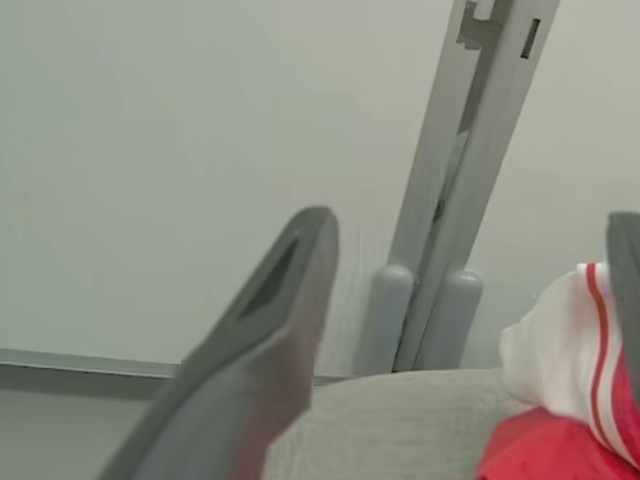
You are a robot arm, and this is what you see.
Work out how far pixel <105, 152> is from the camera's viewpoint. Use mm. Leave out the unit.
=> 601
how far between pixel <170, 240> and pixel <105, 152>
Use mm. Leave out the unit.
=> 98
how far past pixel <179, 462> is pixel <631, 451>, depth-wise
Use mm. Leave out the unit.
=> 182
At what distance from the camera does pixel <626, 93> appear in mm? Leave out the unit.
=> 551
